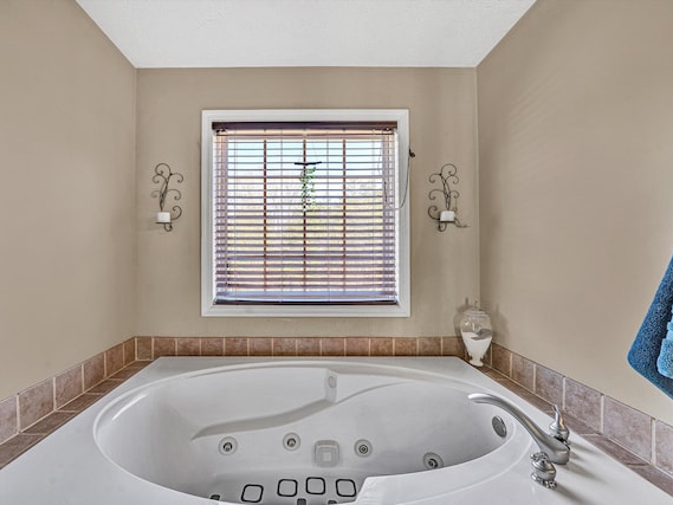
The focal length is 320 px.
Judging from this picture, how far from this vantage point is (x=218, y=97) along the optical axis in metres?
1.80

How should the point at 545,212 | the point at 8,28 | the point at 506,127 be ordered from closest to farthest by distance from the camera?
the point at 8,28 → the point at 545,212 → the point at 506,127

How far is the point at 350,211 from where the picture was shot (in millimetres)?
1857

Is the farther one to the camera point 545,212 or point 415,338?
point 415,338

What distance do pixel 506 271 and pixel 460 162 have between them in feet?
2.18

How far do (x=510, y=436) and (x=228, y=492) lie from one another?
46.0 inches

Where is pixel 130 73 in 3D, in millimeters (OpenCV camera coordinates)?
(-1145, -992, 1720)

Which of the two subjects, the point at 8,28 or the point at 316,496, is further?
the point at 316,496

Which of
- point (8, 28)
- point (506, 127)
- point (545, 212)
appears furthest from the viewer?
point (506, 127)

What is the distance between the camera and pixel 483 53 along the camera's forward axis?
1759 millimetres

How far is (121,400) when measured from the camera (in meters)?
1.24

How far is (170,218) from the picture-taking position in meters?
1.77

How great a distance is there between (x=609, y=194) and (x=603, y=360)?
54cm

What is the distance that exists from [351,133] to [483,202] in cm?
84

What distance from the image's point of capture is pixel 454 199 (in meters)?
1.85

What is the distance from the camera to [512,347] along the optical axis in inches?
62.2

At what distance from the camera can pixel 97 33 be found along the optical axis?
4.72 ft

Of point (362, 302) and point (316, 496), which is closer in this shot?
point (316, 496)

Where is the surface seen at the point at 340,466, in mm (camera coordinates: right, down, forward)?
(14, 1005, 1504)

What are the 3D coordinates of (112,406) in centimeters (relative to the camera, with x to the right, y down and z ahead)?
(-87, 60, 120)

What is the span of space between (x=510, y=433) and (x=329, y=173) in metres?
1.45

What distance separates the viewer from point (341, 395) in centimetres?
155

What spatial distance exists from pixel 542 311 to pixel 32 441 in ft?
6.21
